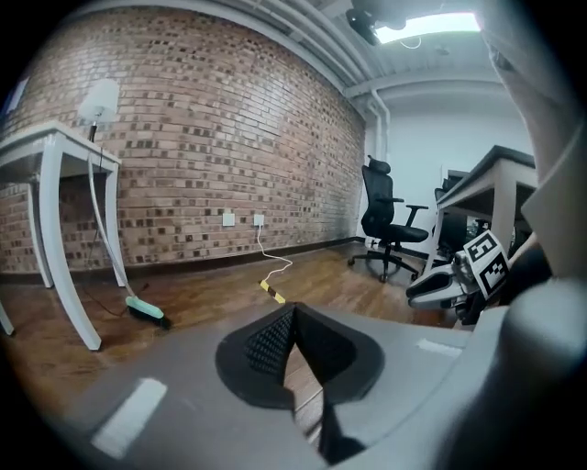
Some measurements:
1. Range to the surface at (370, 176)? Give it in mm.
1248 mm
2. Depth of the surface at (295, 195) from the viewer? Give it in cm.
137.0 cm
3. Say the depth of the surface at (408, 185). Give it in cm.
170.2 cm
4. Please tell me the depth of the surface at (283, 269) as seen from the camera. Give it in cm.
112.9 cm
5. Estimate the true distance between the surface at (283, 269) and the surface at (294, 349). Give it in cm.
71.2 cm
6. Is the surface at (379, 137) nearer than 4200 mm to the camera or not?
yes
